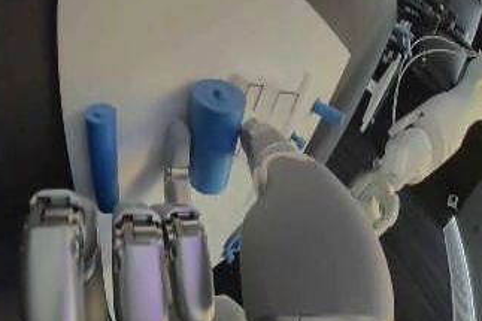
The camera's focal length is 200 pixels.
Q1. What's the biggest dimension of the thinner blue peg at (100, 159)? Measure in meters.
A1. 0.048 m

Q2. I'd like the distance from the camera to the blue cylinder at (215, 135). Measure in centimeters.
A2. 12.0 cm

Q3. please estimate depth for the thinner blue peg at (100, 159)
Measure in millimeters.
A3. 85 mm

